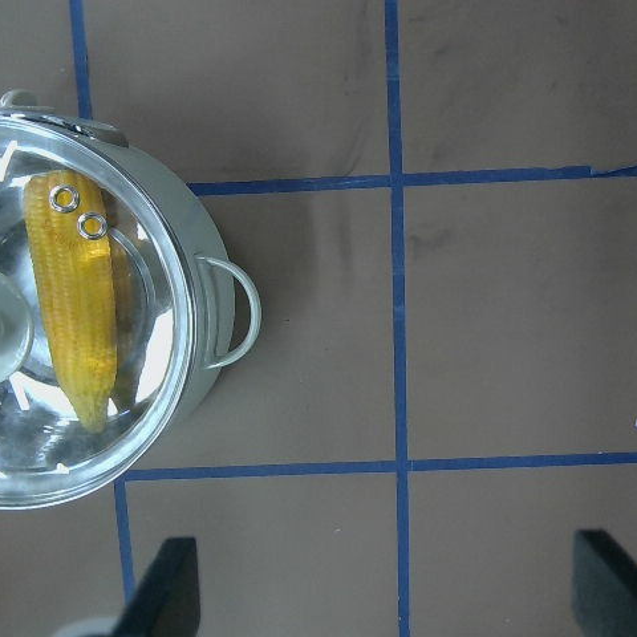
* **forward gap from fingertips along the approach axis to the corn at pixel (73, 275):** 256 mm
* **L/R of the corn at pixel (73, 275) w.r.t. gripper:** left
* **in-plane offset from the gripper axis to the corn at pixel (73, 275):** left 187 mm, then up 64 mm
